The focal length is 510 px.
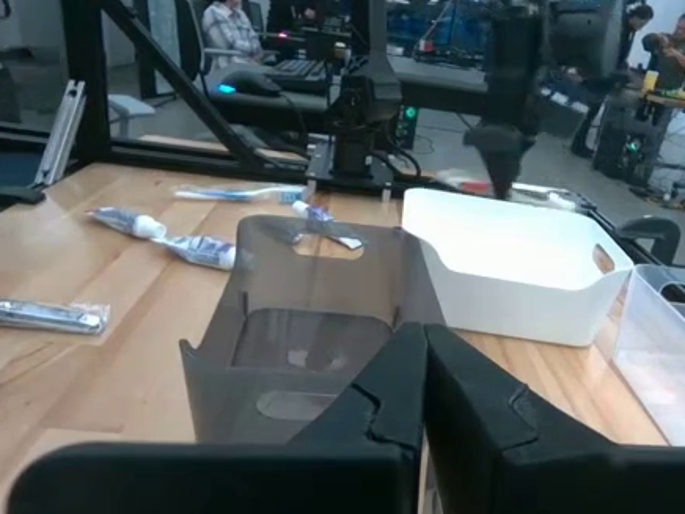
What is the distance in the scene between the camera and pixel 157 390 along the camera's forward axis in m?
0.338

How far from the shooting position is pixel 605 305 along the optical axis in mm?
407

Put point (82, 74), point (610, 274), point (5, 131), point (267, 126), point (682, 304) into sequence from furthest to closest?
point (267, 126), point (5, 131), point (82, 74), point (682, 304), point (610, 274)

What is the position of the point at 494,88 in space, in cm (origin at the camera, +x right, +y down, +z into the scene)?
(17.4, -19.2, 56.7)

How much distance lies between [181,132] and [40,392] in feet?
1.909

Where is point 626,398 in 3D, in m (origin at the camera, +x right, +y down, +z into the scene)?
(0.219, 0.109, 0.374)

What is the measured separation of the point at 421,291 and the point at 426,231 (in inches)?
7.63

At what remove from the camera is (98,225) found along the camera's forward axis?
549mm

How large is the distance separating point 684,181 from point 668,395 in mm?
4386

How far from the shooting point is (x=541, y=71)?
0.539 meters

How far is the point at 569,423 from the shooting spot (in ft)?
0.203

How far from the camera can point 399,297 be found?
0.417 meters

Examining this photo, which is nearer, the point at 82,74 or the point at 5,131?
the point at 82,74

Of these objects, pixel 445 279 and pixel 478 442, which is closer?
pixel 478 442

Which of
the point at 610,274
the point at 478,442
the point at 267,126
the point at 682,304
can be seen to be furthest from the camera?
the point at 267,126

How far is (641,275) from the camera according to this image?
1.286ft

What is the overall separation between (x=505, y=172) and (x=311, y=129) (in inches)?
20.98

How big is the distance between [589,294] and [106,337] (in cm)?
37.5

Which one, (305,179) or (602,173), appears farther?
(602,173)

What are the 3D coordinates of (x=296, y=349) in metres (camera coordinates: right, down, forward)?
(-0.034, 0.071, 0.394)

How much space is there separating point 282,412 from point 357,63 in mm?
559

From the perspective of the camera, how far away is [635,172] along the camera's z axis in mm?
4087

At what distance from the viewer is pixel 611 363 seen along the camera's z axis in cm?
41.5
